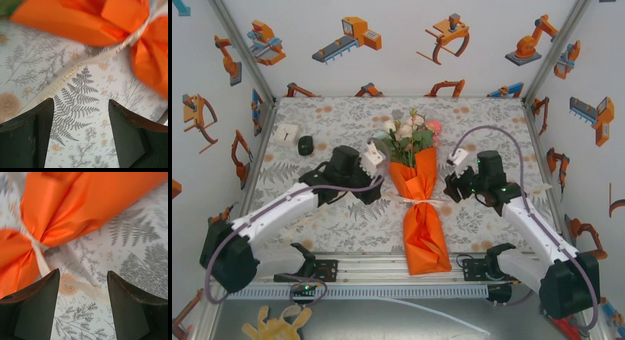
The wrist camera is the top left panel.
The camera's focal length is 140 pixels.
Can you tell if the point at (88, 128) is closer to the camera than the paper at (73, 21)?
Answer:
No.
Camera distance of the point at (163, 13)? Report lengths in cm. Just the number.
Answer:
22.3
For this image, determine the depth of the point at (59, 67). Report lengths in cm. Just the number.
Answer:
25.7
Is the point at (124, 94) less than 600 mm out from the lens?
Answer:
Yes.
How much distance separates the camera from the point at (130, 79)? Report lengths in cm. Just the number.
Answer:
27.9
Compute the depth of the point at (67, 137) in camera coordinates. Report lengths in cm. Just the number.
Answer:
26.6
